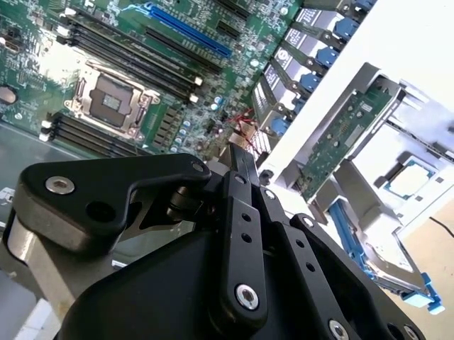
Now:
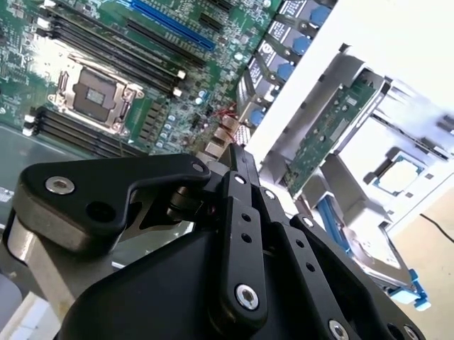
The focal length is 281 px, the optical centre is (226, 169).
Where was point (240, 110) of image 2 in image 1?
[259, 118]
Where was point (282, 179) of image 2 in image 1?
[295, 183]
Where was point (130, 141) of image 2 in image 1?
[144, 146]
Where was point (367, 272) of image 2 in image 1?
[381, 275]
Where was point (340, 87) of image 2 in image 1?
[354, 93]
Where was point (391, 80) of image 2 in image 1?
[405, 86]
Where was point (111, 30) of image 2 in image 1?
[130, 37]
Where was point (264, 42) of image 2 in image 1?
[280, 48]
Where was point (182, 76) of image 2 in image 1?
[199, 83]
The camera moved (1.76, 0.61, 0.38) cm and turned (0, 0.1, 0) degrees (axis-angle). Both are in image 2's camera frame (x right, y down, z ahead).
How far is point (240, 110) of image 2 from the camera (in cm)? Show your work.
Same point in image 1: (259, 118)
Lens distortion: small
Corrected for the turn = (259, 118) rotated by (0, -0.1, 0) degrees = (259, 118)
Disparity in x = 259 - 240 = 19 px
Pixels from centre = 259 - 226 = 33 px
Depth = (focal length · move right - pixels from centre · move ahead) / disparity = (281 · 1.76 - 33 · 0.38) / 19 = (494.56 - 12.54) / 19 = 482.02 / 19 = 25.4 cm
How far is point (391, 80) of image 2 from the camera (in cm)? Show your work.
Same point in image 1: (405, 86)
Lens distortion: small
Corrected for the turn = (405, 86) rotated by (0, -0.1, 0) degrees = (404, 86)
Disparity in x = 404 - 391 = 13 px
Pixels from centre = 404 - 226 = 178 px
Depth = (focal length · move right - pixels from centre · move ahead) / disparity = (281 · 1.76 - 178 · 0.38) / 13 = (494.56 - 67.64) / 13 = 426.92 / 13 = 32.8 cm
